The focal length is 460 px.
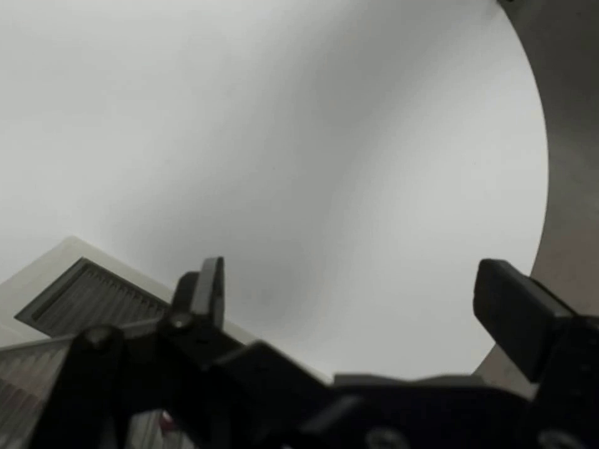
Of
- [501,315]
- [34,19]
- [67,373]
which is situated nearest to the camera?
[67,373]

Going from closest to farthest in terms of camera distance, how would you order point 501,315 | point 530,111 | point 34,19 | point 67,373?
point 67,373, point 501,315, point 34,19, point 530,111

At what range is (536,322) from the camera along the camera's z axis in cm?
13.4

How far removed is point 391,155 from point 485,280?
53.5 centimetres

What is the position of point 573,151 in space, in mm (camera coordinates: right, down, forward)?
(843, -226, 1494)

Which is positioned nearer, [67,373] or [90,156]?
[67,373]

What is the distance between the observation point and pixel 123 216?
65.7cm

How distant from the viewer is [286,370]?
0.300 ft

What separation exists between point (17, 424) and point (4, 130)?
0.450 metres

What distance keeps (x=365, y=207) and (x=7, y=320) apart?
0.480 m

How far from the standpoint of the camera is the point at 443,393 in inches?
3.83

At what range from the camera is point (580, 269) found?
5.225 feet

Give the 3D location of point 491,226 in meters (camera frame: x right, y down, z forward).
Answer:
(0.287, 0.002, 0.715)

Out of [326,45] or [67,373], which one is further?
[326,45]

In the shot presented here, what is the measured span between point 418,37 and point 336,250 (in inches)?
12.67

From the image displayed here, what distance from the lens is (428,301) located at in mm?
729

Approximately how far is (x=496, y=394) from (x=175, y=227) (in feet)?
2.011

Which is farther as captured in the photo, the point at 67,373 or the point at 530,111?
the point at 530,111

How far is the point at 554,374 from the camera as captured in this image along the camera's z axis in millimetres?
96

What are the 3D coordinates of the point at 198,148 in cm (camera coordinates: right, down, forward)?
(-14.5, -11.0, 64.9)

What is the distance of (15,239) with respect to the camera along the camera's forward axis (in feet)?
2.125

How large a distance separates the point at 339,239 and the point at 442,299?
0.620ft

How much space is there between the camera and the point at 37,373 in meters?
0.382
